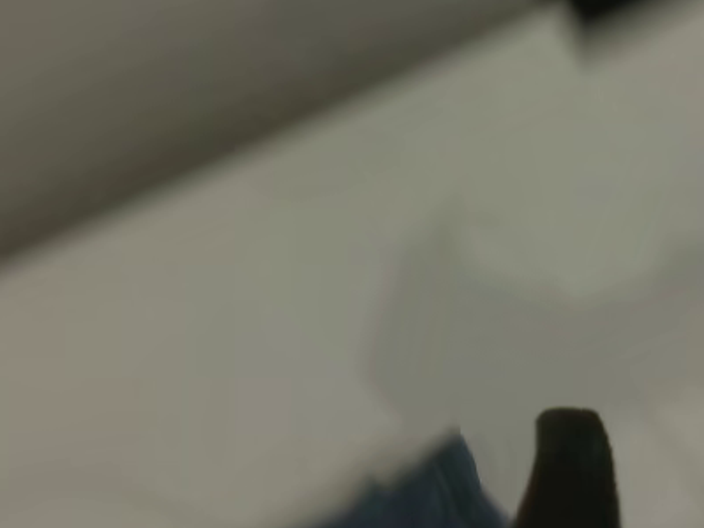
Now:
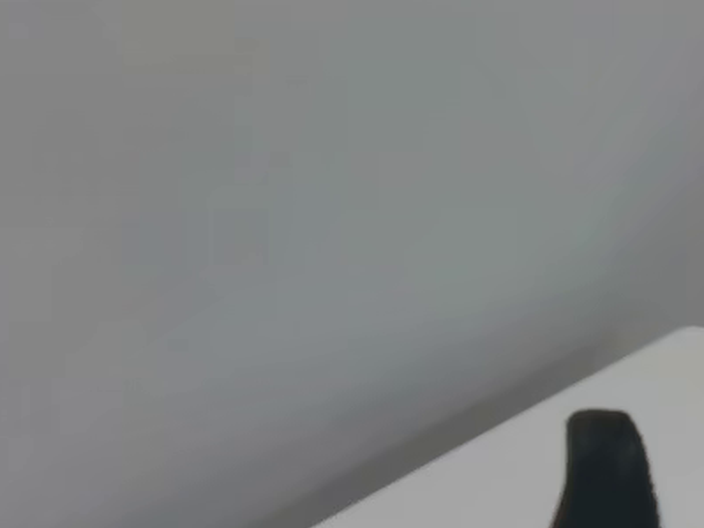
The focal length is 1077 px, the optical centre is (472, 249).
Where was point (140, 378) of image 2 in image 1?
out of view
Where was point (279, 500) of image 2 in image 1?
[247, 89]
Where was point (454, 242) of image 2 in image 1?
out of view
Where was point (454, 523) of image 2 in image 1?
[468, 134]
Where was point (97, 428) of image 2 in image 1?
out of view
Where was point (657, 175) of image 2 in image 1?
out of view
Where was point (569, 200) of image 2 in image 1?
out of view
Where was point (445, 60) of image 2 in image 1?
out of view
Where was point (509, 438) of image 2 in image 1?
[537, 37]
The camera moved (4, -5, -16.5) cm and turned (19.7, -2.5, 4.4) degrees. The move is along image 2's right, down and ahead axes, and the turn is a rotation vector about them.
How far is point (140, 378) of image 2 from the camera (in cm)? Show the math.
In image 1: out of view, so can't triangulate
Depth ≈ 63.8 cm
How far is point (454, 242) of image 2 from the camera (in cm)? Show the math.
In image 1: out of view, so can't triangulate
Depth ≈ 78.9 cm
